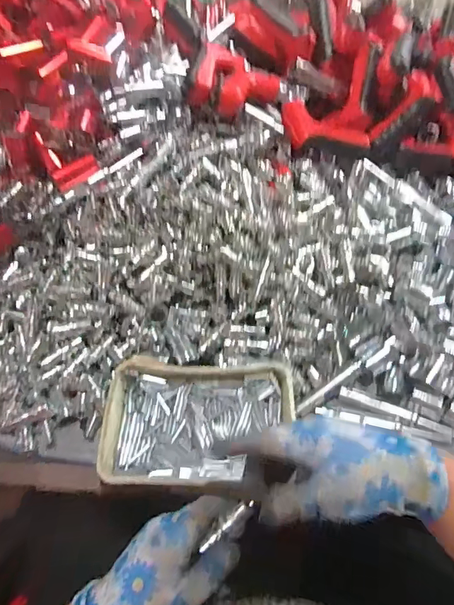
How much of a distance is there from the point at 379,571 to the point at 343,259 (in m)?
0.420

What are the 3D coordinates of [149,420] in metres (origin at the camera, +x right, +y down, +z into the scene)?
(-0.088, 0.133, 0.512)

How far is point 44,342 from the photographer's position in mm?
542

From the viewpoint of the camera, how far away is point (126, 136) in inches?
25.75

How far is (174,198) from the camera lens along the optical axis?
55.0cm

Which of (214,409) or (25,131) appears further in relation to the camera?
(25,131)

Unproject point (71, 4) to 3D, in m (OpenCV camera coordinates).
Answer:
(-0.242, -0.463, 0.701)

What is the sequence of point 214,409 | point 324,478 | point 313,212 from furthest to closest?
point 313,212 → point 214,409 → point 324,478

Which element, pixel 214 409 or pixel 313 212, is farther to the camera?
pixel 313 212

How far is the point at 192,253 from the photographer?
1.744 feet

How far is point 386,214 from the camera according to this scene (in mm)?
622

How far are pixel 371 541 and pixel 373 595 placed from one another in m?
0.063

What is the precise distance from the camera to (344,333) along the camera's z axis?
562mm

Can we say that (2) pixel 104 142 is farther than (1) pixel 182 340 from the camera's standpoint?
Yes

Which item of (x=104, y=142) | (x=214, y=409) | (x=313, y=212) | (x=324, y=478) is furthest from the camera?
(x=104, y=142)

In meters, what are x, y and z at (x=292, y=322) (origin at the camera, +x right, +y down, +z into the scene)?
(0.080, 0.025, 0.549)

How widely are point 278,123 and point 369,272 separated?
0.852 feet

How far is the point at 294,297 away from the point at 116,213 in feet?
0.805

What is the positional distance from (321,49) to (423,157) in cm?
22.2

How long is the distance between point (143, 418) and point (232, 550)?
0.651 feet

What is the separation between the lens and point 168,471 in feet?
1.588

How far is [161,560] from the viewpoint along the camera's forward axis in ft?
1.093

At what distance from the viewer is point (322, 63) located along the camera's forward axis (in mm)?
670
